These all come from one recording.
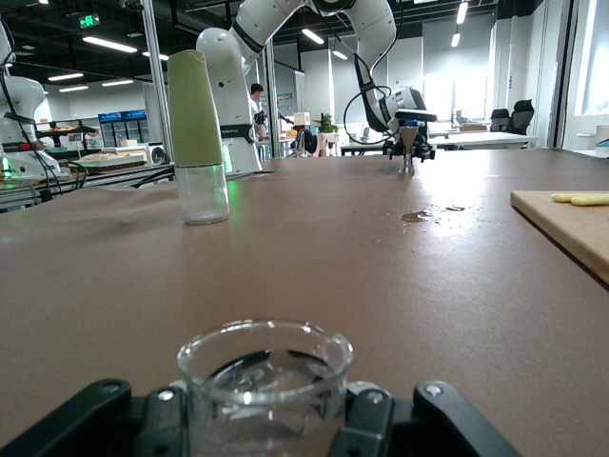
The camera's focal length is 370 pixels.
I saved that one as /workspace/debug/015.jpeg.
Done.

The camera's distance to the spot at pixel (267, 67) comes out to 163.6 cm.
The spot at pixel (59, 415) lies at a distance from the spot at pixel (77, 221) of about 59.6 cm.
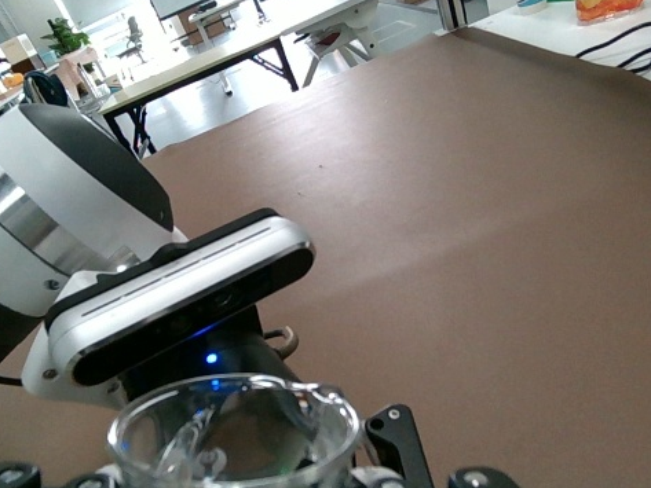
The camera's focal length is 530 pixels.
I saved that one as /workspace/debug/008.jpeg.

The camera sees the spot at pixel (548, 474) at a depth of 30.3 cm.
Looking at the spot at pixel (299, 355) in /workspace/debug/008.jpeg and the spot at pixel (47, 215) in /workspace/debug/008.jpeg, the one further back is the spot at pixel (299, 355) in /workspace/debug/008.jpeg.
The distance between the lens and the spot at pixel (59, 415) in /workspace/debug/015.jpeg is 9.2 cm.
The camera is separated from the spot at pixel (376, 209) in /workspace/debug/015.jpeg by 56.1 cm.
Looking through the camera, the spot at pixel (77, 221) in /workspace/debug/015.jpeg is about 59.6 cm away.
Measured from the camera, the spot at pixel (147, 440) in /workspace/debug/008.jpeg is 14.0 cm away.
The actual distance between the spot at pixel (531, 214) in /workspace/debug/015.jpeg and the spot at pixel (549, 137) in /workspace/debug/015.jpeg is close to 119.9 cm.
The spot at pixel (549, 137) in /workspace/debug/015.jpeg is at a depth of 139.2 cm.
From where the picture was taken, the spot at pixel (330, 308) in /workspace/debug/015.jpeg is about 26.0 cm away.
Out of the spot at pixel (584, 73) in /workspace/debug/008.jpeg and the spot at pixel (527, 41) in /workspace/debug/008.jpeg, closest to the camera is the spot at pixel (584, 73) in /workspace/debug/008.jpeg.
